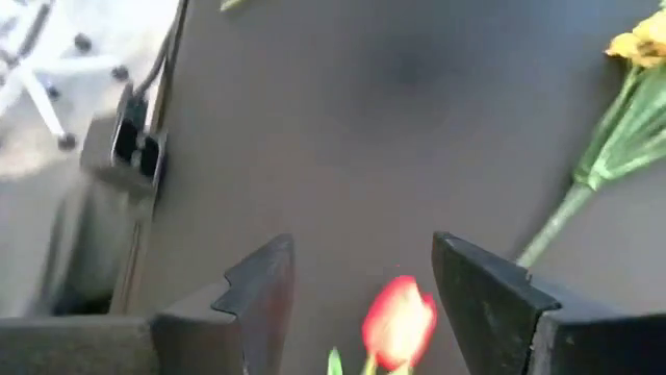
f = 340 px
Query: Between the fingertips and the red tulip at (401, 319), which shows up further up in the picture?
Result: The fingertips.
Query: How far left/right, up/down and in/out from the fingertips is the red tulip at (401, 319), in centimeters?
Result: 2.3 cm right, 7.6 cm down, 5.2 cm forward.
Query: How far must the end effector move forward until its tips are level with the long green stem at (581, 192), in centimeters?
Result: Roughly 11.7 cm.
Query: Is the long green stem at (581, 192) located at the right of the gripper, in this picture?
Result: Yes.
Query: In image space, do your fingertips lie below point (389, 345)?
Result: No.
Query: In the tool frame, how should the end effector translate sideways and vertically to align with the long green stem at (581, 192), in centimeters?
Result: 15.3 cm right, 2.7 cm down.
